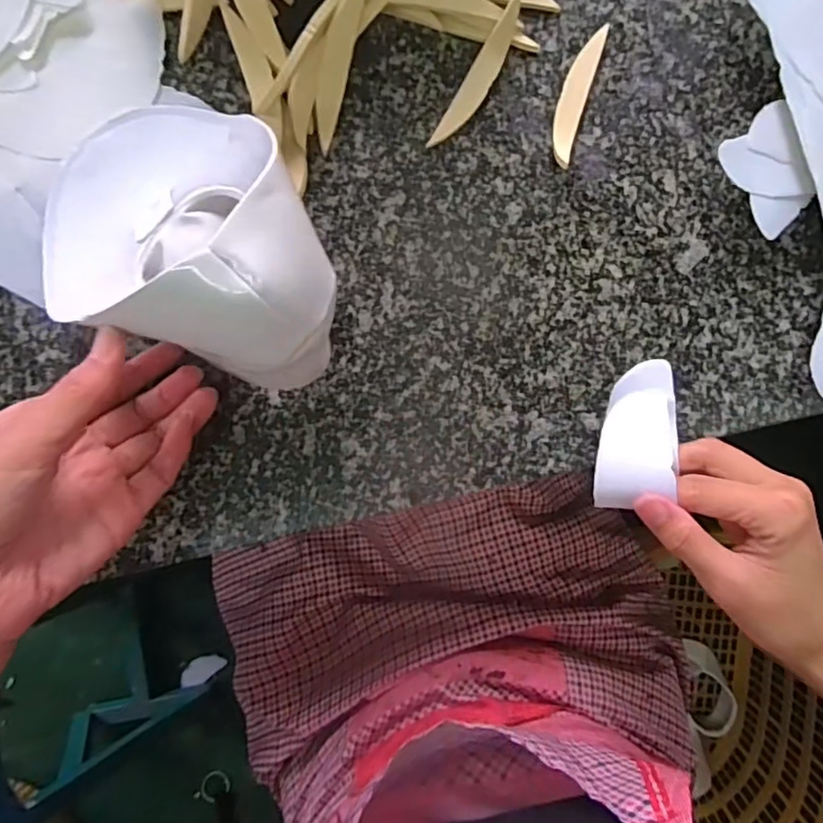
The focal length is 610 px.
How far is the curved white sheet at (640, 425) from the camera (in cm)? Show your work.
Endpoints: (633, 366), (633, 507)
Real span ≈ 7.6 cm
Span in pixels = 507 − 366 = 141 px
Depth = focal length × real span ÷ span in pixels = 610 × 7.6 ÷ 141 = 32.9 cm
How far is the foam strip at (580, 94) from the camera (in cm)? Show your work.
Endpoints: (604, 23), (561, 168)
Real span ≈ 8.4 cm
Span in pixels = √((604 − 561)² + (168 − 23)²) = 151 px
Depth = focal length × real span ÷ span in pixels = 610 × 8.4 ÷ 151 = 33.9 cm
